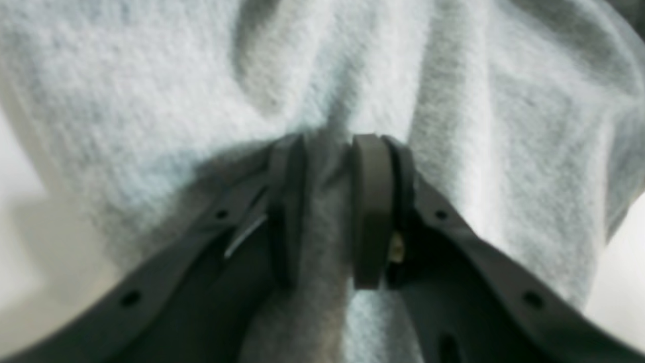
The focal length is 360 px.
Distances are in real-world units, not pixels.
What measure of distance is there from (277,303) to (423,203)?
4.6 centimetres

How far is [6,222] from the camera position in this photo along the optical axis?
80 millimetres

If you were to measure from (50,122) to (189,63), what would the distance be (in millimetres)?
36

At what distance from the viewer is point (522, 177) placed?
0.429 feet

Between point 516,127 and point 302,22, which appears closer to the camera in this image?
point 302,22

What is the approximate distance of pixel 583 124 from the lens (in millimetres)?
139

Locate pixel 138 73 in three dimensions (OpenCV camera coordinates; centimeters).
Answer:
(-4.7, -2.8, 9.4)

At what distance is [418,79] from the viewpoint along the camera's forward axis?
12.3 centimetres

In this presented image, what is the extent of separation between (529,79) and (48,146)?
0.525 feet

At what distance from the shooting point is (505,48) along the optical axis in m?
0.143

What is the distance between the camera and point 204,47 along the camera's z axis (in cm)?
10.4

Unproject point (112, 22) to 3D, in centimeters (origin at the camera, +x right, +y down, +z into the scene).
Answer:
(-5.3, -4.0, 9.3)

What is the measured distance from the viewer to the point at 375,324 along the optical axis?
9.8cm

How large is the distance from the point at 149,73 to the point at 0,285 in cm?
5.8

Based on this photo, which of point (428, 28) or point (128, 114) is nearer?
point (128, 114)

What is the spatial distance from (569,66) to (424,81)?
75mm

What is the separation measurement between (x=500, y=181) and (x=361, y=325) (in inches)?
2.89

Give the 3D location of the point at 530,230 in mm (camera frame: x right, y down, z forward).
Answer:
(76, 18, 128)

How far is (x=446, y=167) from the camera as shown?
11.3 centimetres

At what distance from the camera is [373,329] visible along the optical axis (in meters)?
0.098

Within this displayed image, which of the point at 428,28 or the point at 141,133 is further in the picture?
the point at 428,28
